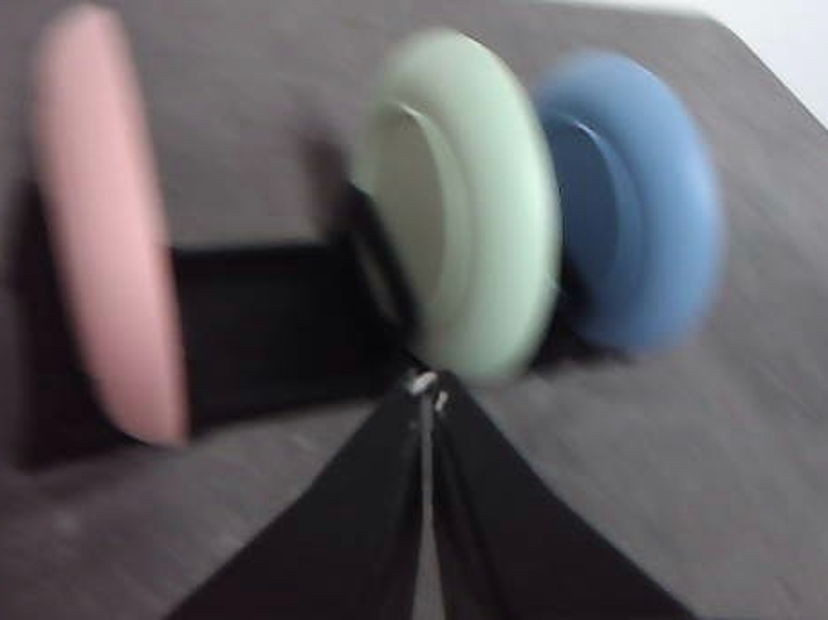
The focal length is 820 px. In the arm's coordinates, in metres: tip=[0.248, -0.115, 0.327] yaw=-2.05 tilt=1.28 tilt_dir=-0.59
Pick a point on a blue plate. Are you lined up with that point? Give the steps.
Blue plate: pixel (643, 227)
Where the gripper would land, going straight down: below the image
Offset right in the image: about 0.177 m
Offset up in the image: about 0.267 m
Image right, in the arm's axes = (cos(yaw), sin(yaw)) = (cos(-2.05), sin(-2.05)) = (-0.461, -0.887)
Image up, in the arm's axes = (-sin(yaw), cos(yaw)) = (0.887, -0.461)
Move = offset right * image right + offset up * image up = 0.177 * (-0.461, -0.887) + 0.267 * (0.887, -0.461) = (0.155, -0.280) m
New position = tip + move = (0.248, -0.115) + (0.155, -0.280) = (0.403, -0.395) m
Length of the move = sqrt(0.155^2 + (-0.280)^2) = 0.320 m
Lined up (within 0.02 m)? 0.320 >= 0.02, so no
